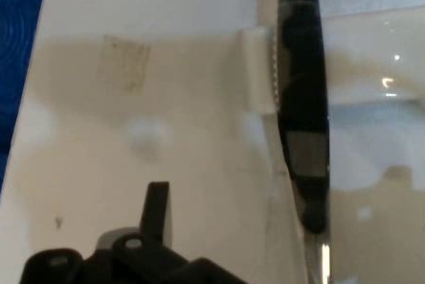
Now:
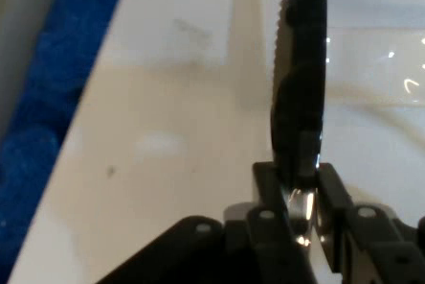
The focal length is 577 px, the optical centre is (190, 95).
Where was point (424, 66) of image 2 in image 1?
[398, 54]
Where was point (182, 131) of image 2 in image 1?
[133, 163]
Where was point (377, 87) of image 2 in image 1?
[347, 86]
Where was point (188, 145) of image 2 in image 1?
[142, 177]
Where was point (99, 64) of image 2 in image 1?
[25, 99]
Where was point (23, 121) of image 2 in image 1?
out of view
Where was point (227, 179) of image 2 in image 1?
[193, 210]
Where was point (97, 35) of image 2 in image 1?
hidden
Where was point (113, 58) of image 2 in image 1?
[40, 89]
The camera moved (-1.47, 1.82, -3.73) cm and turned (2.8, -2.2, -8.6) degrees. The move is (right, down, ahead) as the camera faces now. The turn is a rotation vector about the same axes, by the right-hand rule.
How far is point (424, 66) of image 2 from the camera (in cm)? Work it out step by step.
Match in image 1: (398, 54)
Lens distortion: small
Corrected for the turn = (398, 54) rotated by (-2.8, 2.2, 8.6) degrees = (425, 115)
Shift in y = 115 - 66 = 49 px
Pixels from centre = 115 - 95 = 20 px
Depth = (focal length · move down - pixels from centre · move ahead) / shift = (577 · 1.82 - 20 · (-3.73)) / 49 = (1050.14 - (-74.6)) / 49 = 1124.74 / 49 = 23.0 cm
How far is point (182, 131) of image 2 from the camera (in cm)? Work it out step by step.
Match in image 1: (133, 163)
Lens distortion: small
Corrected for the turn = (133, 163) rotated by (-2.8, 2.2, 8.6) degrees = (143, 184)
Shift in y = 184 - 131 = 53 px
Pixels from centre = 184 - 95 = 89 px
Depth = (focal length · move down - pixels from centre · move ahead) / shift = (577 · 1.82 - 89 · (-3.73)) / 53 = (1050.14 - (-331.97)) / 53 = 1382.11 / 53 = 26.1 cm
